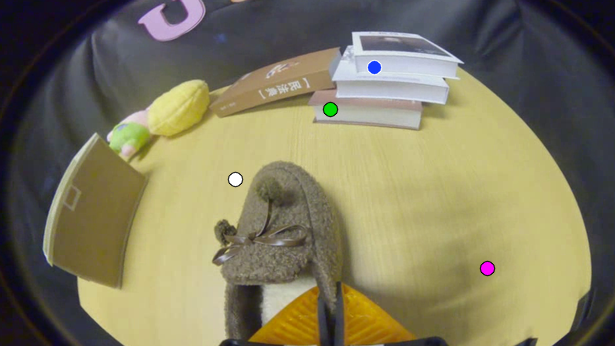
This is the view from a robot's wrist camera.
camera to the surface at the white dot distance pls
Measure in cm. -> 31.4 cm
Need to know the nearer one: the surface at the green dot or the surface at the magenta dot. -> The surface at the magenta dot
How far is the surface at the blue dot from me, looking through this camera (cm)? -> 27.6 cm
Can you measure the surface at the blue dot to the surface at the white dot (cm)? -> 27.9 cm
